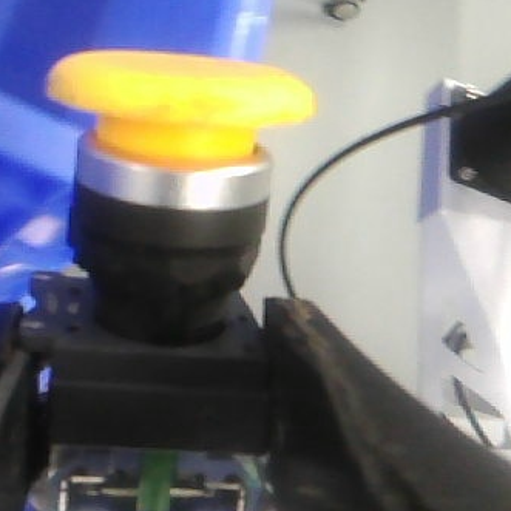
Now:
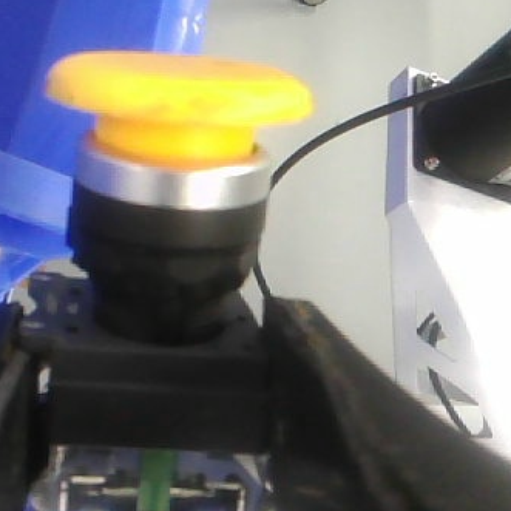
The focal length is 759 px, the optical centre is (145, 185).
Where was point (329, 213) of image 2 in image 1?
[353, 226]
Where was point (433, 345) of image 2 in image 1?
[458, 354]
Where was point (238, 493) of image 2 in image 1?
moved
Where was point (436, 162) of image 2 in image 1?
[471, 173]
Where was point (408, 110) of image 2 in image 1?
[444, 120]
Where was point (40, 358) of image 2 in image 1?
on the gripper
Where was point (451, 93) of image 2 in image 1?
[491, 104]
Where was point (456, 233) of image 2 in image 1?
[487, 245]
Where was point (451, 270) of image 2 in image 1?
[481, 281]
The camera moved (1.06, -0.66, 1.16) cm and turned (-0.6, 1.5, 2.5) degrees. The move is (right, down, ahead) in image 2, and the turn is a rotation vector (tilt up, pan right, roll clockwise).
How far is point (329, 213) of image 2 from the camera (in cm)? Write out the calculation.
Same point in image 1: (353, 226)
Lens distortion: small
Without the rotation = (353, 226) rotated by (0.6, -1.5, -2.5) degrees = (333, 209)
Shift in x = 333 − 329 = 4 px, too small to triangulate
Depth by eye ≈ 128.7 cm
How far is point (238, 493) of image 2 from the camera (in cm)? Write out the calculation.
Same point in image 1: it moved, so can't triangulate
Depth by eye ≈ 11.0 cm
